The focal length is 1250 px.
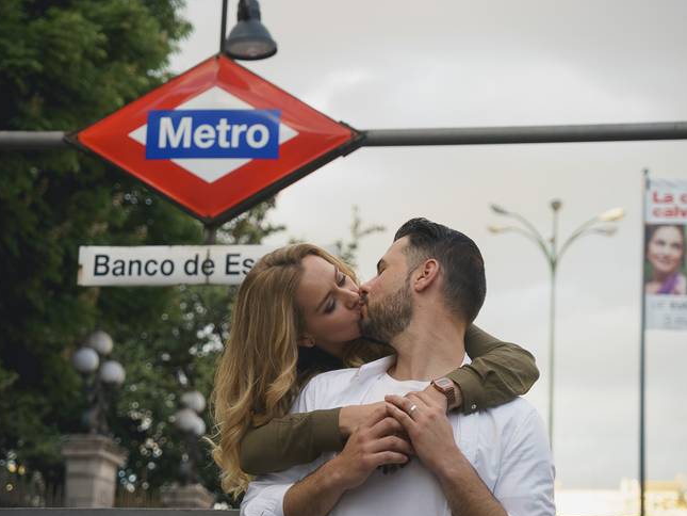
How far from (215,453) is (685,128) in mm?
4705

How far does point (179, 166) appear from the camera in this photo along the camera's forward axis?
770cm

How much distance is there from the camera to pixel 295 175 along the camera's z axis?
300 inches

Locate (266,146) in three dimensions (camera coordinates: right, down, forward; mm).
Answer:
(-469, -681, 7637)

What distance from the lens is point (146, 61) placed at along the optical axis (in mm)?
20625

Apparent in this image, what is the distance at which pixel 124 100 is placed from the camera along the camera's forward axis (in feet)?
63.8

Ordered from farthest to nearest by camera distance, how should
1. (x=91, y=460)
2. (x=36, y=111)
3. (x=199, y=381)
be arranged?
(x=199, y=381)
(x=91, y=460)
(x=36, y=111)

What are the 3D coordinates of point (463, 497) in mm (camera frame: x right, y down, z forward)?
(297, 591, 3098)

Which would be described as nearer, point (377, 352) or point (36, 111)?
point (377, 352)

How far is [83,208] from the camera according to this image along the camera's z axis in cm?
1967

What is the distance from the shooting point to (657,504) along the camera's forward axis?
165 feet

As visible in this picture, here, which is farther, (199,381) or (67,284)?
(199,381)

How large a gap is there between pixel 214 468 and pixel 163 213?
43.8ft

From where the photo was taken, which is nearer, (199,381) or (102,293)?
(102,293)

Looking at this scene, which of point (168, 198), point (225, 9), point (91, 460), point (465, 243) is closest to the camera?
point (465, 243)

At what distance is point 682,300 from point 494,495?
11.9m

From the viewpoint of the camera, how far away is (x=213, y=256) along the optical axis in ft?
23.7

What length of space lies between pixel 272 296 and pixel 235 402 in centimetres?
36

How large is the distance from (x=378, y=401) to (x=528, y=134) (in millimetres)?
4523

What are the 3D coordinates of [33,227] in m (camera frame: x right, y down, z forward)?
(-4.59, -0.45, 18.52)

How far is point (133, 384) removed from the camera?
32212 mm

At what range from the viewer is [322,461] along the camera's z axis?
349 centimetres

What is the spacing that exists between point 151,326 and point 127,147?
49.7 feet
